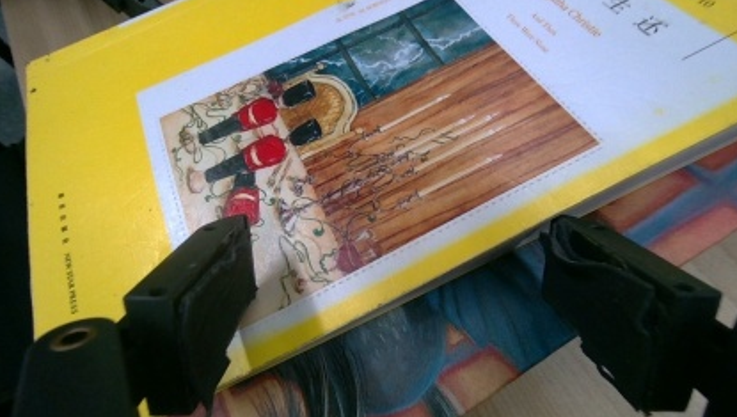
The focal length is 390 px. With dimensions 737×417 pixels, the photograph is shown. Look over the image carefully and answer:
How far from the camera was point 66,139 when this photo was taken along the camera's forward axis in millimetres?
131

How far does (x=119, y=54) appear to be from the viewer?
15.9 cm

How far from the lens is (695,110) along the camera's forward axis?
3.95 inches

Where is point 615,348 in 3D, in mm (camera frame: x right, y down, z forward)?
(46, 26, 71)

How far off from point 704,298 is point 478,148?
58mm

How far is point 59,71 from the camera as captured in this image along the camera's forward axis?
158mm

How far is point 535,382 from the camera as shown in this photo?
14.2 cm

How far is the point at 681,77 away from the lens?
10.7 cm

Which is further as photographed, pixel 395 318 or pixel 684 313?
pixel 395 318

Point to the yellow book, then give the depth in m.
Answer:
[364,128], 0.117 m

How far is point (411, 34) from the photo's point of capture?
0.141 m

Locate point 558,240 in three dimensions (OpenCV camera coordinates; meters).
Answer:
(0.042, 0.007, 0.085)

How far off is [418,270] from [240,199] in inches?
2.04

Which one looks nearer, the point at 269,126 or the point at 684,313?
the point at 684,313

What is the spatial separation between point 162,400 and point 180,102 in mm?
105

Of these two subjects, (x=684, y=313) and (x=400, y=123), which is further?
(x=400, y=123)

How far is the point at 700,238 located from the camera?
0.105 meters
